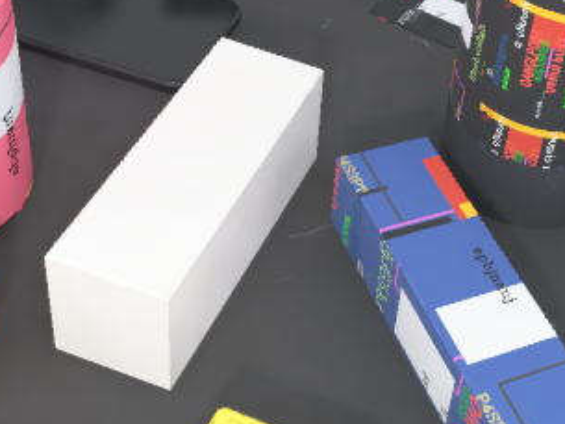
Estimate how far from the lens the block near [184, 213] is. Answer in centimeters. approx. 50.1 centimetres
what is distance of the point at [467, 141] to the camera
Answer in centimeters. approx. 56.8 centimetres
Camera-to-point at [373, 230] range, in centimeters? approx. 52.9 centimetres
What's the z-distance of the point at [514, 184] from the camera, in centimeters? approx. 56.3 centimetres
